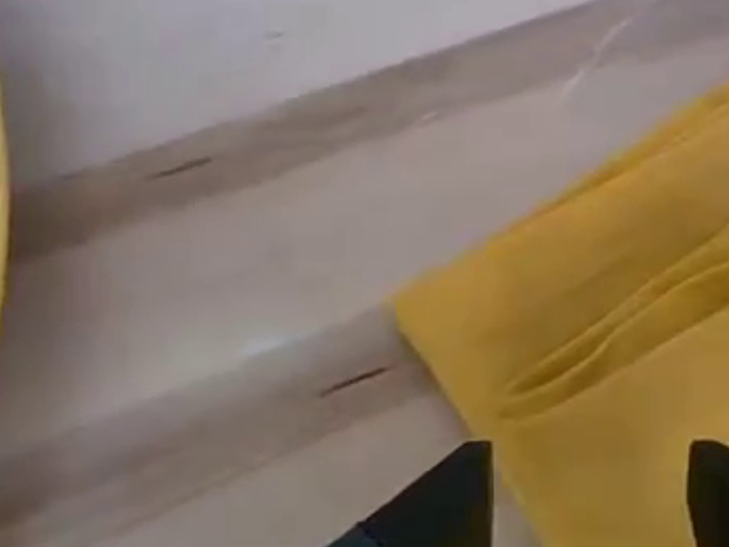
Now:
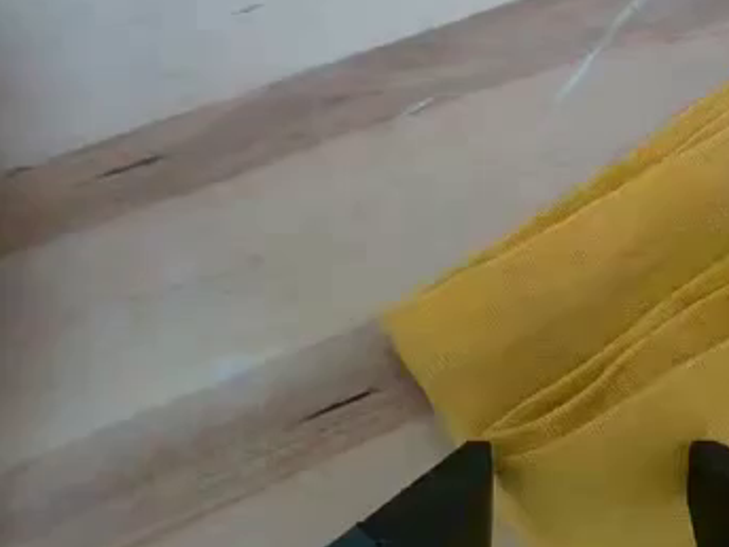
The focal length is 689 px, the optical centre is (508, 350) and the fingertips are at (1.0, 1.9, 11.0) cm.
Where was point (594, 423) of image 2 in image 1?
[581, 396]
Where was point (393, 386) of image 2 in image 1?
[403, 363]
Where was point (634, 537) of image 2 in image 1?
[628, 503]
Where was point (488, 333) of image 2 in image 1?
[487, 315]
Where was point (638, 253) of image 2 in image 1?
[620, 242]
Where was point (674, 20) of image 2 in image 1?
[654, 43]
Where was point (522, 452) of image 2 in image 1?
[523, 419]
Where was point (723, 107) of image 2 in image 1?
[694, 118]
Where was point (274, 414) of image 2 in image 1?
[296, 387]
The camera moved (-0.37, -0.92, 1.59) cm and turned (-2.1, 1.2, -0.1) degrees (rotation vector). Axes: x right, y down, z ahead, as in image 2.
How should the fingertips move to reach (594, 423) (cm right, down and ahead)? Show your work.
Same point in image 1: (581, 396)
Lens distortion: small
Corrected for the turn = (581, 396) rotated by (2.1, -1.2, 0.1) degrees = (566, 371)
Shift in y = 371 − 423 = -52 px
Pixels from centre = 371 − 350 = 21 px
Depth = (focal length × move down − pixels from centre × move ahead) / shift = (689 × (-0.92) − 21 × 1.59) / (-52) = (-633.88 − 33.39) / (-52) = -667.27 / (-52) = 12.8 cm
Right of the camera = (x − centre x) × depth / focal length = (594 − 508) × 12.8 / 689 = 1.6 cm
Down from the camera = (y − centre y) × depth / focal length = (423 − 350) × 12.8 / 689 = 1.4 cm
Offset = (right, down, depth) − fingertips = (1.6, 1.4, 12.8) − (1.0, 1.9, 11.0) = (0.6, -0.5, 1.8) cm
Would closing now pinch that exact spot? no
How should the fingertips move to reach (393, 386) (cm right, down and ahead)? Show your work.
Same point in image 1: (403, 363)
Lens distortion: small
Corrected for the turn = (403, 363) rotated by (2.1, -1.2, 0.1) degrees = (388, 338)
Shift in y = 338 − 386 = -48 px
Pixels from centre = 338 − 350 = -12 px
Depth = (focal length × move down − pixels from centre × move ahead) / shift = (689 × (-0.92) − (-12) × 1.59) / (-48) = (-633.88 − (-19.08)) / (-48) = -614.8 / (-48) = 12.8 cm
Right of the camera = (x − centre x) × depth / focal length = (393 − 508) × 12.8 / 689 = -2.1 cm
Down from the camera = (y − centre y) × depth / focal length = (386 − 350) × 12.8 / 689 = 0.7 cm
Offset = (right, down, depth) − fingertips = (-2.1, 0.7, 12.8) − (1.0, 1.9, 11.0) = (-3.1, -1.2, 1.8) cm
Would closing now pinch that exact spot? no
